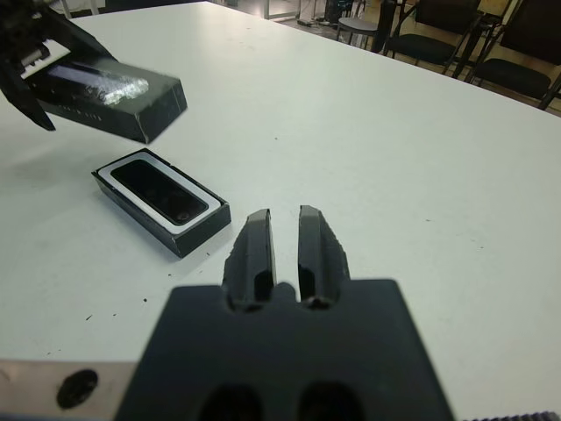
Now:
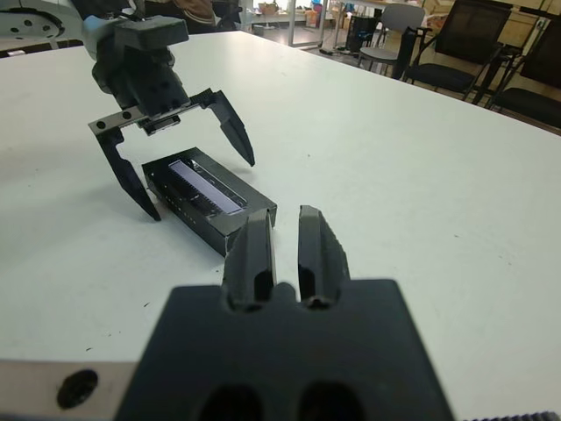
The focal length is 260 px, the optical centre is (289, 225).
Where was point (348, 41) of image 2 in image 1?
[327, 11]
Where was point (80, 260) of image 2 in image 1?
[19, 270]
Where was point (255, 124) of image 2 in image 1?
[220, 105]
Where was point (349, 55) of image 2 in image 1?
[328, 27]
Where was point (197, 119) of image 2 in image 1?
hidden
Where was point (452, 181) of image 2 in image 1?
[428, 162]
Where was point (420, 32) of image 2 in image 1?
[400, 0]
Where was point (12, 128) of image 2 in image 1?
out of view
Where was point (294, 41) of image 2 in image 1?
[271, 12]
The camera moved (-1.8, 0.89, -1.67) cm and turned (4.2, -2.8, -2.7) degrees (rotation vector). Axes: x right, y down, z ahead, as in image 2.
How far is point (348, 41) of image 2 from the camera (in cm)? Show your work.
Same point in image 1: (327, 11)
Lens distortion: small
Corrected for the turn = (327, 11) rotated by (-4.2, 2.8, 2.7) degrees = (347, 42)
Disparity in x = 347 - 348 = -1 px, too small to triangulate
Depth: about 346.7 cm
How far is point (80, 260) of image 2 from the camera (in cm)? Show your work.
Same point in image 1: (19, 270)
Lens distortion: too large to triangulate
Depth: about 19.1 cm
